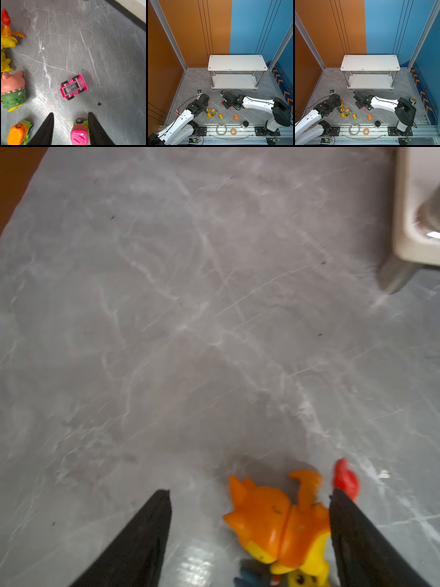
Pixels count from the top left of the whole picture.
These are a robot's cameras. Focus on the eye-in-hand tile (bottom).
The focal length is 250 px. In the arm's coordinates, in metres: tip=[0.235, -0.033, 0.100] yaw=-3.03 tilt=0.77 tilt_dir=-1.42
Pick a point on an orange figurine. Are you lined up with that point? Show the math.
Orange figurine: pixel (272, 520)
Going straight down, the gripper lands at: (252, 475)
Error right in the picture ≈ 0.013 m
Error up in the picture ≈ -0.020 m
Picture right, in the arm's axes = (cos(yaw), sin(yaw)) = (cos(-3.03), sin(-3.03)) = (-0.994, -0.111)
Picture up, in the arm's axes = (-sin(yaw), cos(yaw)) = (0.111, -0.994)
Move = error right × picture right + error up × picture up = 0.013 × (-0.994, -0.111) + (-0.020) × (0.111, -0.994) = (-0.015, 0.018) m
New position = tip + move = (0.235, -0.033) + (-0.015, 0.018) = (0.220, -0.015) m
Length of the move = √((-0.015)² + 0.018²) = 0.023 m
Lined up (within 0.02 m)? 0.023 ≥ 0.02, so no
